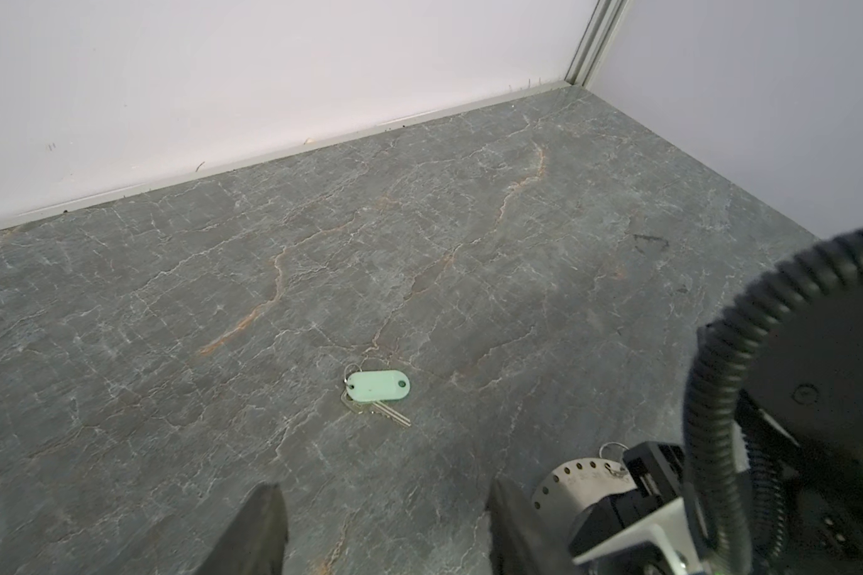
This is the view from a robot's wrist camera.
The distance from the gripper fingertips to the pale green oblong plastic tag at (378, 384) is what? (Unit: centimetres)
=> Distance from the claw tips to the pale green oblong plastic tag at (378, 384) is estimated at 23.0 centimetres.
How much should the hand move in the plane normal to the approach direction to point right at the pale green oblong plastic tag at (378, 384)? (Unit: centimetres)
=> In the gripper frame, pointing the fingers straight at the pale green oblong plastic tag at (378, 384) calls for a shift of 0.1 centimetres right and 13.2 centimetres down.
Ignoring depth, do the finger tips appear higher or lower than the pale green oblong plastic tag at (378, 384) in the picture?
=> In the picture, the finger tips appear lower than the pale green oblong plastic tag at (378, 384).
